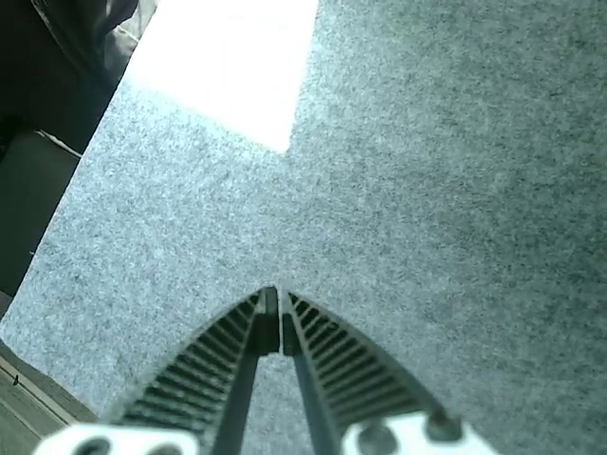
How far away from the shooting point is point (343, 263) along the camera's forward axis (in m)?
0.278

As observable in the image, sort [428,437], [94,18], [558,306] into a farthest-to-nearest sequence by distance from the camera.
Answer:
[94,18] → [558,306] → [428,437]

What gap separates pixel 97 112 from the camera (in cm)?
45.2

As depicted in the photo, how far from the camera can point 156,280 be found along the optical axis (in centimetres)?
30.1

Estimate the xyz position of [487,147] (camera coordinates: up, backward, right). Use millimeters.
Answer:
(47, -264, 117)

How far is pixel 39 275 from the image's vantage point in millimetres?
316

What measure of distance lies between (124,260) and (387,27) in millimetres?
238

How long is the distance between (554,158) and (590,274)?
0.070m

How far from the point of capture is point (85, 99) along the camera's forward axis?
17.65 inches

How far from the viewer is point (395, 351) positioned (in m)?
0.268

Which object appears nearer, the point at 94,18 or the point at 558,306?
the point at 558,306

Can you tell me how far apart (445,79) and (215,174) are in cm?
16.1

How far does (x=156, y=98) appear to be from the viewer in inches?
12.24

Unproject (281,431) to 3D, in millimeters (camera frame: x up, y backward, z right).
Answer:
(-132, -275, -9)

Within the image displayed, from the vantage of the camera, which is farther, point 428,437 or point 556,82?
point 556,82

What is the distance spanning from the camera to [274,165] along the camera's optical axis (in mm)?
290

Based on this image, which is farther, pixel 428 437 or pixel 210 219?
pixel 210 219

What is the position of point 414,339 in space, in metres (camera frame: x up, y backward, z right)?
(-0.072, -0.266, 0.074)

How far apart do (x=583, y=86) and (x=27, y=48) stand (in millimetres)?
481

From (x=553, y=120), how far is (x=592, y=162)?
0.108ft

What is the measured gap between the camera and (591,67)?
25.5 centimetres

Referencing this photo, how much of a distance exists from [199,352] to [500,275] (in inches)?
8.45

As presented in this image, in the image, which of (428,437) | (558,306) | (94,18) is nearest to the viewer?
(428,437)
